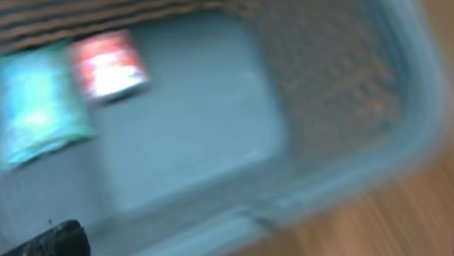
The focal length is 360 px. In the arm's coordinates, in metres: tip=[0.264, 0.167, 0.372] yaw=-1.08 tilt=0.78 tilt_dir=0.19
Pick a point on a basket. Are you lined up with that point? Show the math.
Basket: pixel (384, 103)
Spot straight below the gripper: (211, 225)
Error right in the picture ≈ 0.142 m
Error up in the picture ≈ 0.099 m
Picture right, in the arm's axes = (cos(yaw), sin(yaw)) = (cos(-1.08), sin(-1.08)) = (0.471, -0.882)
Picture up, in the arm's axes = (-sin(yaw), cos(yaw)) = (0.882, 0.471)
Move = error right × picture right + error up × picture up = 0.142 × (0.471, -0.882) + 0.099 × (0.882, 0.471) = (0.154, -0.079) m
Goal = tip + move = (0.264, 0.167) + (0.154, -0.079) = (0.418, 0.088) m
Length of the move = √(0.154² + (-0.079)²) = 0.173 m
Lined up (within 0.02 m)? 0.173 ≥ 0.02, so no
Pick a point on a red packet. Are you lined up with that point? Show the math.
Red packet: pixel (109, 65)
Spot straight below the gripper: (211, 225)
Error right in the picture ≈ -0.104 m
Error up in the picture ≈ 0.170 m
Picture right, in the arm's axes = (cos(yaw), sin(yaw)) = (cos(-1.08), sin(-1.08)) = (0.471, -0.882)
Picture up, in the arm's axes = (-sin(yaw), cos(yaw)) = (0.882, 0.471)
Move = error right × picture right + error up × picture up = -0.104 × (0.471, -0.882) + 0.170 × (0.882, 0.471) = (0.101, 0.172) m
Goal = tip + move = (0.264, 0.167) + (0.101, 0.172) = (0.365, 0.339) m
Length of the move = √(0.101² + 0.172²) = 0.199 m
Lined up (within 0.02 m)? 0.199 ≥ 0.02, so no
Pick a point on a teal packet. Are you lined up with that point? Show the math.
Teal packet: pixel (31, 107)
Spot straight below the gripper: (211, 225)
Error right in the picture ≈ -0.175 m
Error up in the picture ≈ 0.113 m
Picture right, in the arm's axes = (cos(yaw), sin(yaw)) = (cos(-1.08), sin(-1.08)) = (0.471, -0.882)
Picture up, in the arm's axes = (-sin(yaw), cos(yaw)) = (0.882, 0.471)
Move = error right × picture right + error up × picture up = -0.175 × (0.471, -0.882) + 0.113 × (0.882, 0.471) = (0.017, 0.208) m
Goal = tip + move = (0.264, 0.167) + (0.017, 0.208) = (0.281, 0.375) m
Length of the move = √(0.017² + 0.208²) = 0.209 m
Lined up (within 0.02 m)? 0.209 ≥ 0.02, so no
